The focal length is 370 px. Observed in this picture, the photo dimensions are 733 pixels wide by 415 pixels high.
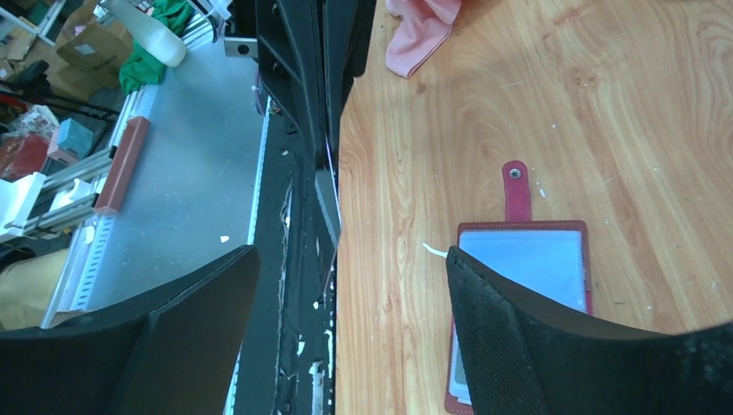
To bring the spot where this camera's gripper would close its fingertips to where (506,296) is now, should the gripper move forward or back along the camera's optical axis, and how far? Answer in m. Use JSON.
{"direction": "back", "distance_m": 0.058}

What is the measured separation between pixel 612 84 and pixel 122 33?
3330 mm

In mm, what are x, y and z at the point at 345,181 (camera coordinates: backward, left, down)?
(-443, 21, -28)

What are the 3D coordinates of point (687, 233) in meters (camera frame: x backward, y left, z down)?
(-0.266, -0.235, 0.020)

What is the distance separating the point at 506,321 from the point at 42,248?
105.4 centimetres

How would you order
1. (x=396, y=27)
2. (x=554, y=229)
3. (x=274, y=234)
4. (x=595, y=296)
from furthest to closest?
1. (x=396, y=27)
2. (x=274, y=234)
3. (x=554, y=229)
4. (x=595, y=296)

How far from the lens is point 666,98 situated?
12.28 inches

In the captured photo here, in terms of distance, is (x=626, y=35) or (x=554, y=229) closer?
(x=554, y=229)

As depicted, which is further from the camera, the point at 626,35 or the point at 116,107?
the point at 116,107

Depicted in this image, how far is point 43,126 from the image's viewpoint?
9.694 ft

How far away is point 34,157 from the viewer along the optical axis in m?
2.800

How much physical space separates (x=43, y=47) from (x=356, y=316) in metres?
4.090

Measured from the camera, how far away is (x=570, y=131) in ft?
1.112

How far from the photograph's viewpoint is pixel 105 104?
301.5 centimetres

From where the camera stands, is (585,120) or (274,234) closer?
(585,120)

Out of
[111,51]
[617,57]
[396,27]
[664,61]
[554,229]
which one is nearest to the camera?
[554,229]

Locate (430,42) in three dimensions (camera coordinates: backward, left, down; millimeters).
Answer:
(-466, -84, -204)

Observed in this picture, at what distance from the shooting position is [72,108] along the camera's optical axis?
3.009 meters

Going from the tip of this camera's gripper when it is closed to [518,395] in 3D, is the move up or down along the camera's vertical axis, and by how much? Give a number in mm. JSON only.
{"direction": "down", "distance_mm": 22}

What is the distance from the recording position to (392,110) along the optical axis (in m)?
0.455

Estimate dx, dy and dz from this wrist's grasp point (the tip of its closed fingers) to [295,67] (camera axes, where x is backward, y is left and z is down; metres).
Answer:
(-0.022, 0.025, -0.083)

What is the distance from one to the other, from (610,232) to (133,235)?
656 millimetres

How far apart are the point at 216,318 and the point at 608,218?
0.995 ft

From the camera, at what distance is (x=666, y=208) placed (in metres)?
0.279

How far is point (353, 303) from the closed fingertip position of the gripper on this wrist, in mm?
234

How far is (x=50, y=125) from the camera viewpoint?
297.2 cm

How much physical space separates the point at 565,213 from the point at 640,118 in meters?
0.104
